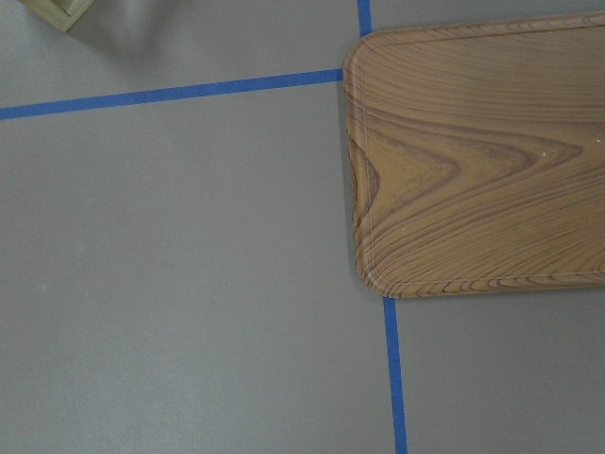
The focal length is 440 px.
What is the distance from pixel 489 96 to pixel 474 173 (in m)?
0.06

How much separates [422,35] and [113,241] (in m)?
0.31

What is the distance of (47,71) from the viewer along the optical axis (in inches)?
15.17

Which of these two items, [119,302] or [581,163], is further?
[119,302]

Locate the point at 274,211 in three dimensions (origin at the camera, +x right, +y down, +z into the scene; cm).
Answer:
(-2.4, -1.6, 37.9)

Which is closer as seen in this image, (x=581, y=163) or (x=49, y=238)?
(x=581, y=163)

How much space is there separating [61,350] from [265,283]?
0.20 m

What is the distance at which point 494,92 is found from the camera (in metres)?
0.35

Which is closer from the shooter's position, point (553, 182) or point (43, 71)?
point (553, 182)

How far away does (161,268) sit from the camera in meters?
0.39

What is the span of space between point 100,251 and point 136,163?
0.279 feet

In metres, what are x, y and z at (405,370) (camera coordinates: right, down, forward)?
(0.088, 0.121, 0.378)

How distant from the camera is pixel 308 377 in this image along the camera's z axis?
0.38 meters

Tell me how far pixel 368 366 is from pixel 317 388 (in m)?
0.05

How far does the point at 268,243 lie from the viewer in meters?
0.38

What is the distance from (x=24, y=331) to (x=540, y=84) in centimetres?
49.2

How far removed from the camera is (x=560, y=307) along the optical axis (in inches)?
14.42

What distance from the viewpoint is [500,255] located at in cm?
35.7

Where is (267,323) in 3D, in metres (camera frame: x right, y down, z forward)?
(-0.031, 0.082, 0.384)

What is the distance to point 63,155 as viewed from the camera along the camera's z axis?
0.39 meters

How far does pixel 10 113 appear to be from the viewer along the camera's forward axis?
0.39 metres
